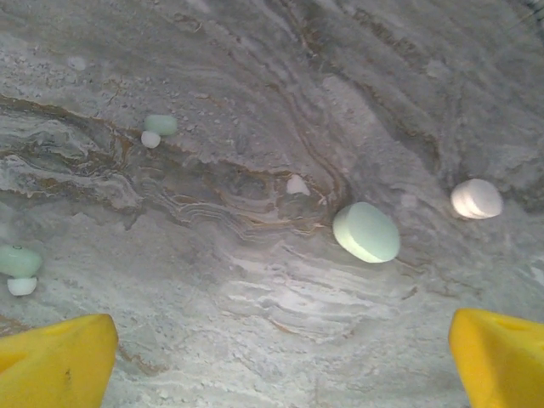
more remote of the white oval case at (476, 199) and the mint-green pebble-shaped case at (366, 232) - The white oval case
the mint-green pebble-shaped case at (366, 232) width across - 2.4 inches
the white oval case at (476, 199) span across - 2.3 inches
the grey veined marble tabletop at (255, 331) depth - 9.1 inches
